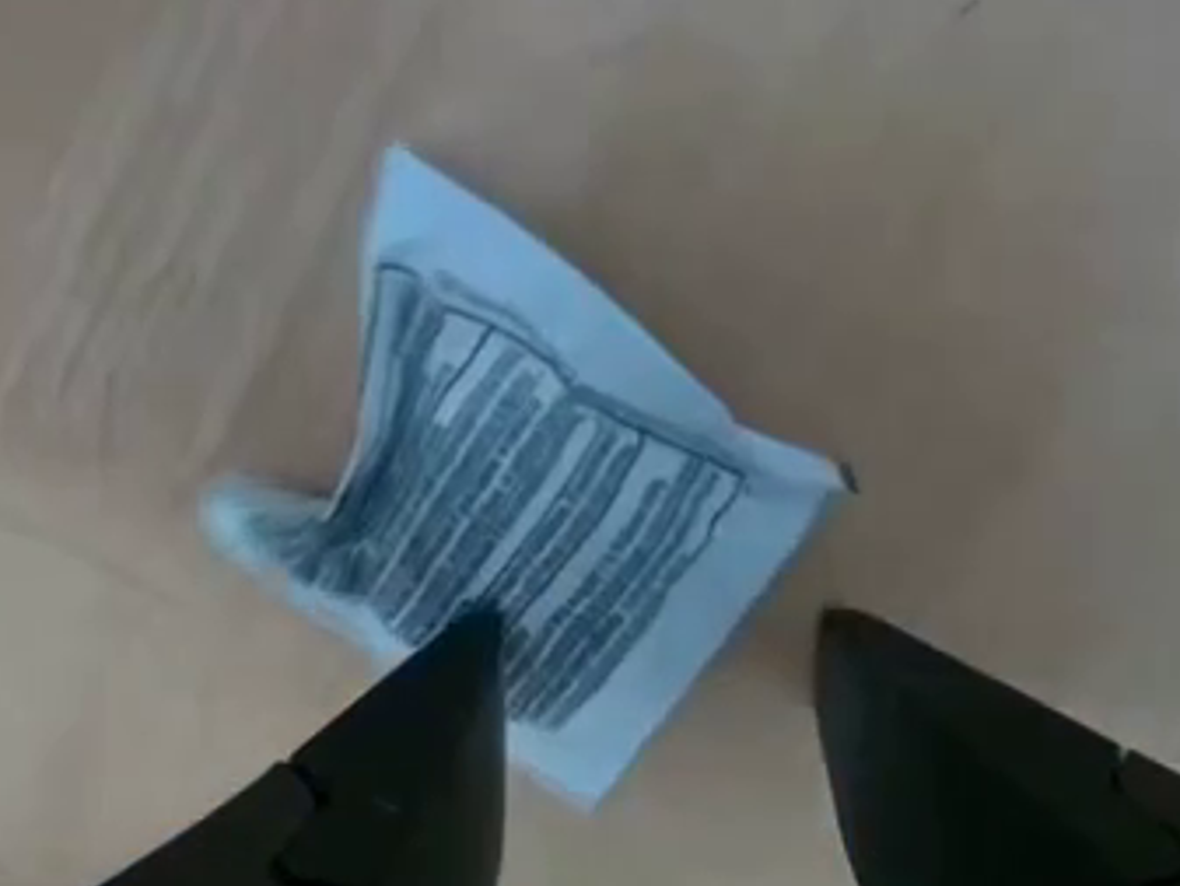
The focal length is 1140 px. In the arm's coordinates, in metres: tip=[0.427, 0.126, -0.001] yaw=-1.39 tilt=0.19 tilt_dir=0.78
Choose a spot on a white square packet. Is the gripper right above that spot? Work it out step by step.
White square packet: pixel (537, 506)
Where the gripper would land: (654, 651)
Error right in the image: about -0.011 m
Error up in the image: about 0.016 m
Image right, in the arm's axes = (cos(yaw), sin(yaw)) = (cos(-1.39), sin(-1.39)) = (0.180, -0.984)
Image up, in the arm's axes = (-sin(yaw), cos(yaw)) = (0.984, 0.180)
Move = error right * image right + error up * image up = -0.011 * (0.180, -0.984) + 0.016 * (0.984, 0.180) = (0.014, 0.014) m
Goal = tip + move = (0.427, 0.126) + (0.014, 0.014) = (0.441, 0.140) m
Distance to move = sqrt(0.014^2 + 0.014^2) = 0.01980 m
Lined up (within 0.02 m)? 0.01980 < 0.02, so yes
